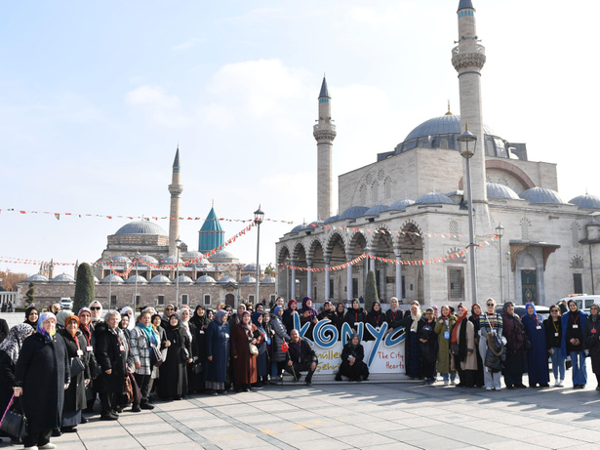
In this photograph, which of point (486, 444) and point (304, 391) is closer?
point (486, 444)

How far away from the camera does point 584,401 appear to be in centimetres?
744

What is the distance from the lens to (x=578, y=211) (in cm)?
3588

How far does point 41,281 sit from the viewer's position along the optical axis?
51791mm

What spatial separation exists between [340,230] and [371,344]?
26511 millimetres

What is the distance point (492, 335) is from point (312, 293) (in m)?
35.7

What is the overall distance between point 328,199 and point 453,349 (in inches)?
1314

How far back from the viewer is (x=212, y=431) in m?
6.11

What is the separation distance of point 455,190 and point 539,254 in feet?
22.0

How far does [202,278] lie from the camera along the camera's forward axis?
57374mm

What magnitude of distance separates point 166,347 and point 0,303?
4743 cm

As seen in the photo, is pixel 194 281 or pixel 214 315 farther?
pixel 194 281

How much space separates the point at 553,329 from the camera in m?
8.97

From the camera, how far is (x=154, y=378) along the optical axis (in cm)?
795

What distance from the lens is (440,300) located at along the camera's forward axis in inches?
1149

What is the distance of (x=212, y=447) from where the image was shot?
5447mm

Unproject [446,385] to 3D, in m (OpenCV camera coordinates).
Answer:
(2.54, 2.77, 9.24)

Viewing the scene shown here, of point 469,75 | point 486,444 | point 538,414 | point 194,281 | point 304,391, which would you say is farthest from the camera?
point 194,281

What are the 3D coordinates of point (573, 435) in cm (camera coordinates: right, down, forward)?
(288, 222, 555)

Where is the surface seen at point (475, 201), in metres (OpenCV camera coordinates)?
(9.78, -1.30, 29.61)

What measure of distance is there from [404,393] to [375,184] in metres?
33.5

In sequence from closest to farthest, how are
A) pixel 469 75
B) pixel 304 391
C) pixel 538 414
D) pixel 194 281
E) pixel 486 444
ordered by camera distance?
pixel 486 444
pixel 538 414
pixel 304 391
pixel 469 75
pixel 194 281

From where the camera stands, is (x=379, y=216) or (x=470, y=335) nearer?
(x=470, y=335)
